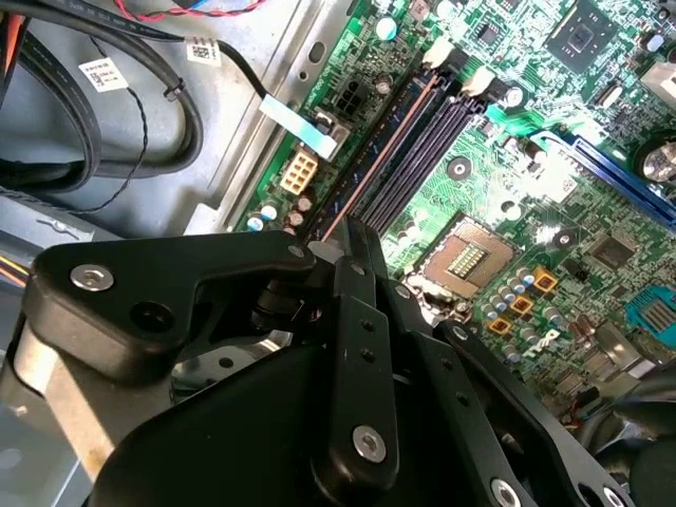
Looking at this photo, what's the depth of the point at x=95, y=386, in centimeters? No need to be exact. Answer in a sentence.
The distance from the camera to the point at x=95, y=386 is 6cm.
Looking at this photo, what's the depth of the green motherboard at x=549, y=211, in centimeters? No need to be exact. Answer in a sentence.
The distance from the camera to the green motherboard at x=549, y=211 is 22cm.
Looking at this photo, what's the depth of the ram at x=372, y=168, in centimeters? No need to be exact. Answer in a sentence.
The distance from the camera to the ram at x=372, y=168 is 17cm.
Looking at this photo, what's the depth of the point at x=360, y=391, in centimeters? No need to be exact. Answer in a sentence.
The distance from the camera to the point at x=360, y=391 is 7cm.
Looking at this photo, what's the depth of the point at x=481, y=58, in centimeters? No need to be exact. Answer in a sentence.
The distance from the camera to the point at x=481, y=58 is 18cm.
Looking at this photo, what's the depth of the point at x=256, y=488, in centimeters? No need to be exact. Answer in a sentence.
The distance from the camera to the point at x=256, y=488 is 6cm.
